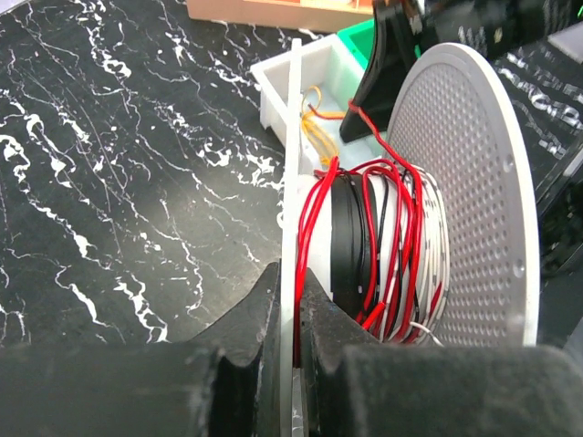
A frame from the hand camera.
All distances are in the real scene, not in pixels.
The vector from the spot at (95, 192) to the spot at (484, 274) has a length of 18.2 inches.
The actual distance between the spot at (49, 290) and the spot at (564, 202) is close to 24.6 inches.
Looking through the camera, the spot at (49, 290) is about 16.8 inches away.
